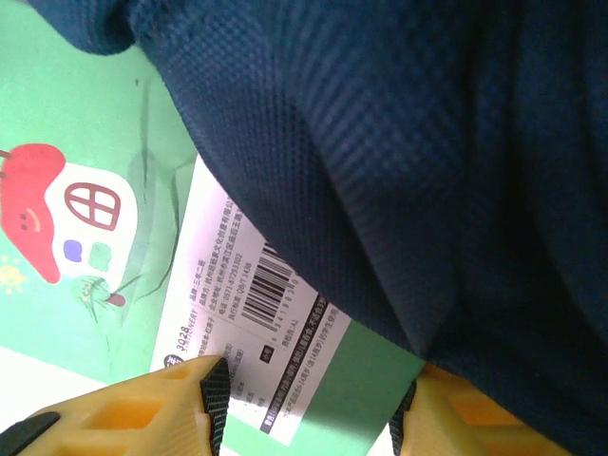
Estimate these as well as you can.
pixel (311, 358) distance from viewpoint - 0.085 meters
pixel (85, 167) z distance from camera - 0.084 meters
pixel (5, 275) distance from pixel (116, 138) - 0.062 meters
point-to-point distance pixel (85, 167)–pixel (341, 367) - 0.073 meters
